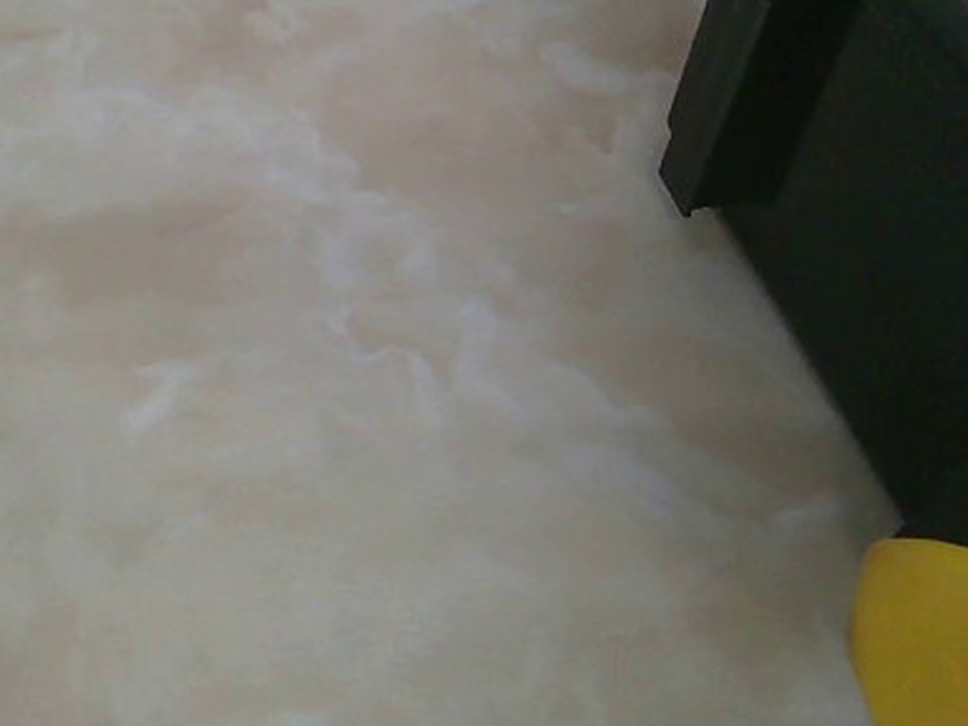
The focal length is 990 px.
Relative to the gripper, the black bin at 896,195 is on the right.
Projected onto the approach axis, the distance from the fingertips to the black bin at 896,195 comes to 2.9 inches.
